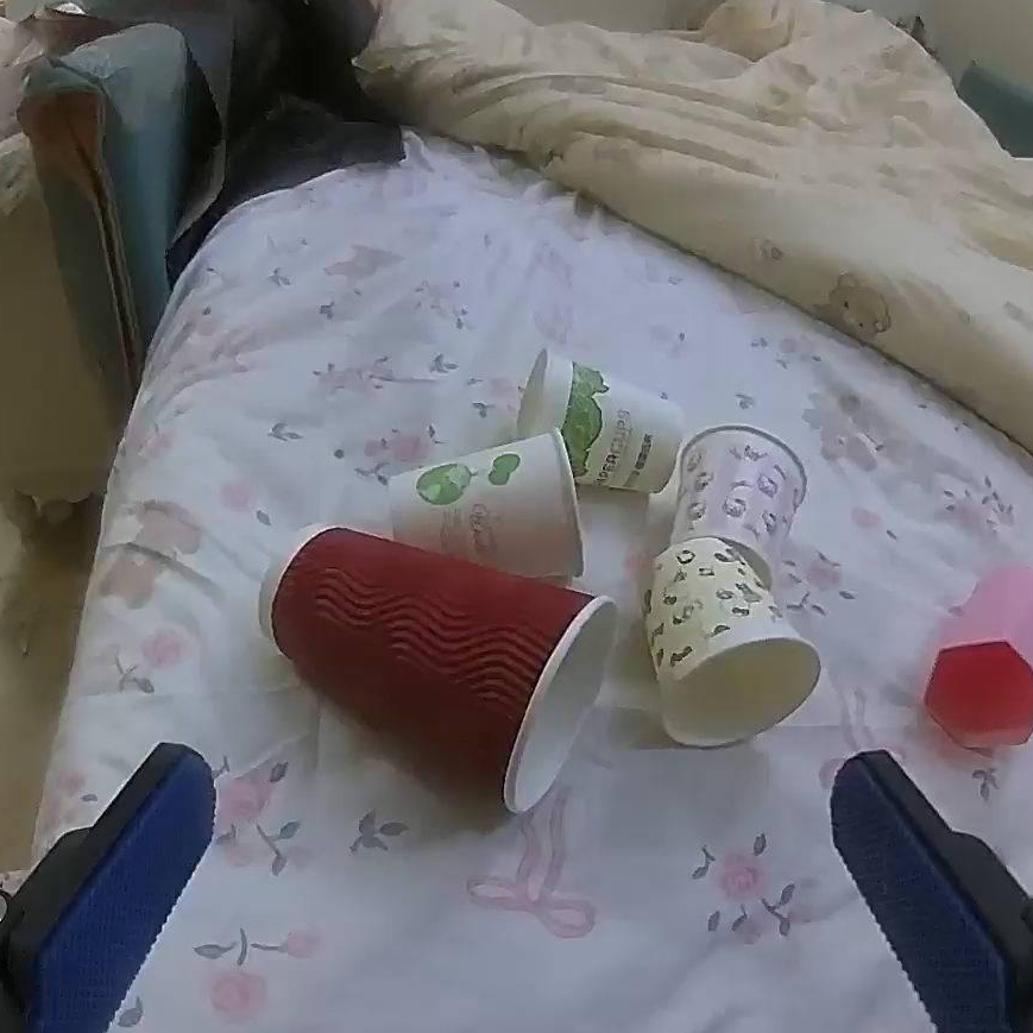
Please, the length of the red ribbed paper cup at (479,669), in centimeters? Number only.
13.8
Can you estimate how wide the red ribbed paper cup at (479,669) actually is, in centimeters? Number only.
7.1
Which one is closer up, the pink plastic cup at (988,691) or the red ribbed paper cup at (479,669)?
red ribbed paper cup
